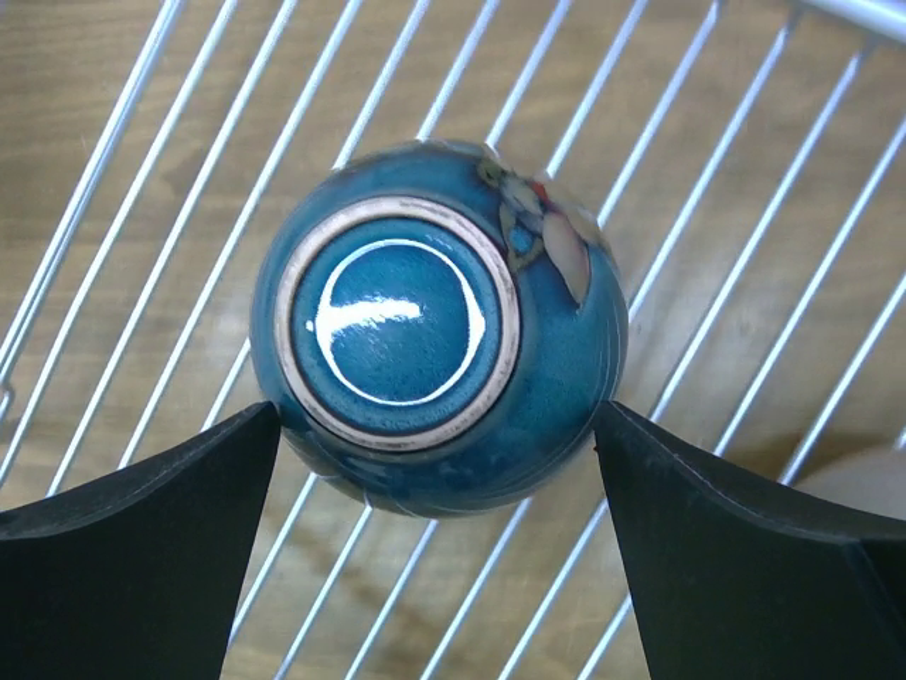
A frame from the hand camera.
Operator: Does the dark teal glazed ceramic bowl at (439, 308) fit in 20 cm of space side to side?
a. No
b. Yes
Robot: b. Yes
